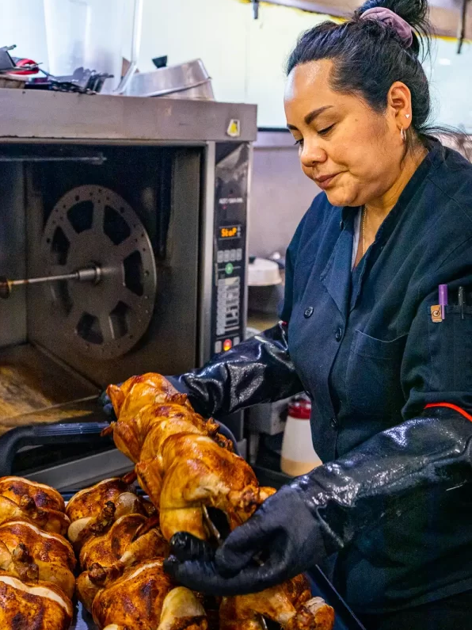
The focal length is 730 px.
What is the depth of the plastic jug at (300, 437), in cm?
282.0
